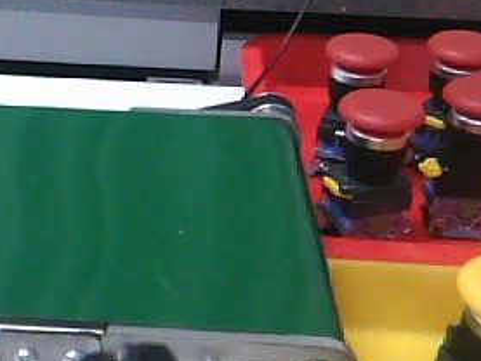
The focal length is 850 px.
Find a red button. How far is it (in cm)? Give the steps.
Location: (379, 111)
Opposite edges: (341, 113), (422, 113)
Span in pixels = 422 - 341 = 81 px
Actual span ≈ 3.5 cm
Depth = focal length · actual span / span in pixels = 850 · 3.5 / 81 = 36.7 cm
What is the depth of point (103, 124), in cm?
38.4
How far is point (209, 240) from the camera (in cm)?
31.1
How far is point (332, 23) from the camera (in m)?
0.55
